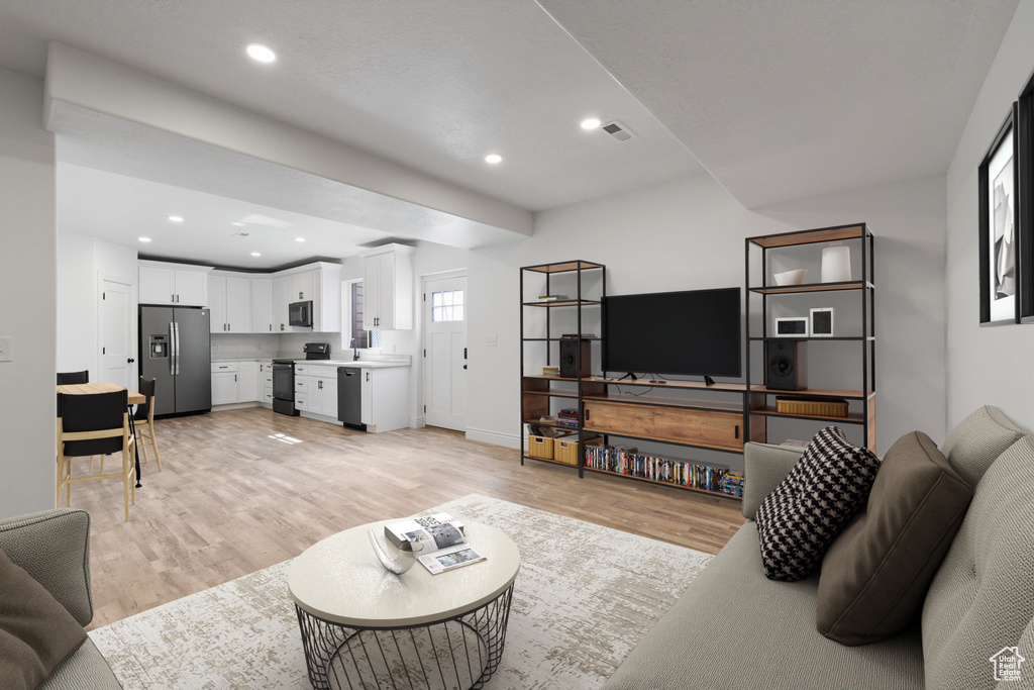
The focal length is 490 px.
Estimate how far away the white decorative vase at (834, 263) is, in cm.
307.2
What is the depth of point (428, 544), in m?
1.86
